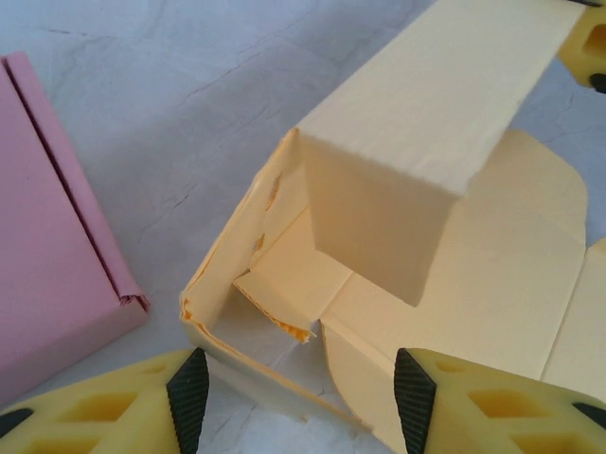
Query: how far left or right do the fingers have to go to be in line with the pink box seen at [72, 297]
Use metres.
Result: 0.07 metres left
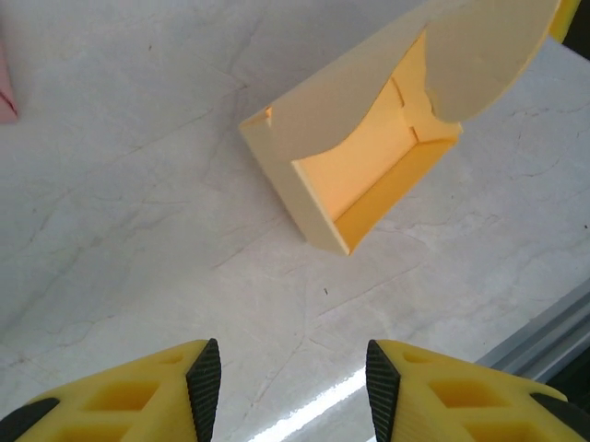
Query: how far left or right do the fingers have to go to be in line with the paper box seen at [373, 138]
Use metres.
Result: 0.07 metres right
